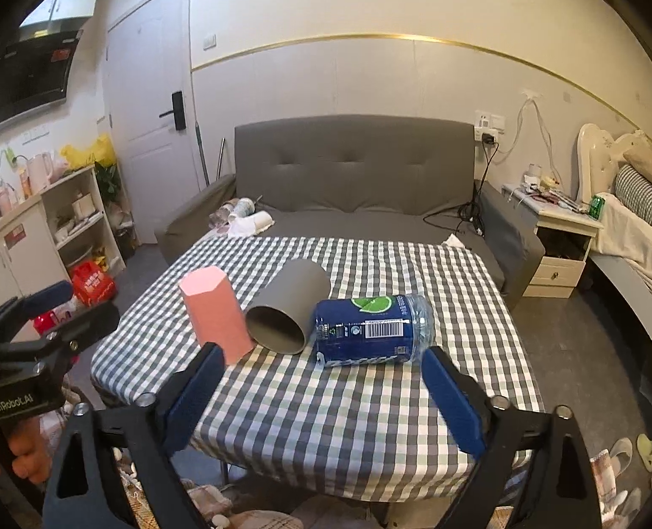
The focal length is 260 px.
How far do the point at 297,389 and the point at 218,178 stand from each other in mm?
1351

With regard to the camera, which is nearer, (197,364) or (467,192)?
(197,364)

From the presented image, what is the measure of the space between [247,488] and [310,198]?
117.5cm

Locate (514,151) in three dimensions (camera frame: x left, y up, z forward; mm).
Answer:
(-960, 585, 986)

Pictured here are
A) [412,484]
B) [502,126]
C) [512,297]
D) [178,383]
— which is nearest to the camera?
[178,383]

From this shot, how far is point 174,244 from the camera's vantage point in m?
0.905

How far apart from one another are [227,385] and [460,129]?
1238mm

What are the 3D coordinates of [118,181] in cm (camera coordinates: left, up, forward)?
(158.1, 65.8, 146.0)

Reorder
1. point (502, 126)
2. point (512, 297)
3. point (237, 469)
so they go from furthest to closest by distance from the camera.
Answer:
point (502, 126) → point (512, 297) → point (237, 469)

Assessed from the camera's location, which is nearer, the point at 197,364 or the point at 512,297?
the point at 197,364

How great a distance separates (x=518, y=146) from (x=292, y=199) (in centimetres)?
120.6

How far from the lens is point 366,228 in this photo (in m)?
1.024

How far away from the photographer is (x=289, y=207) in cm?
124.2

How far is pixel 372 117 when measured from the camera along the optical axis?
103.1cm

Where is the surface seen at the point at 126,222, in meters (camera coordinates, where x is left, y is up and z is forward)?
(1.637, 0.364, 1.683)

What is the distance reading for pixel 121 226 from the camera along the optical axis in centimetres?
164.2

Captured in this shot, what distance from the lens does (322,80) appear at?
103.2 centimetres

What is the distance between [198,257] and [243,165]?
90.2 cm

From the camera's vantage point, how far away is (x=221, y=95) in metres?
1.132

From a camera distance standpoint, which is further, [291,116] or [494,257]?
[291,116]

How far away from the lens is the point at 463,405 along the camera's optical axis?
0.066 m

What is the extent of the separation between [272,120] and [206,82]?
51.3 centimetres

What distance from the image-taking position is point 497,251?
824 mm
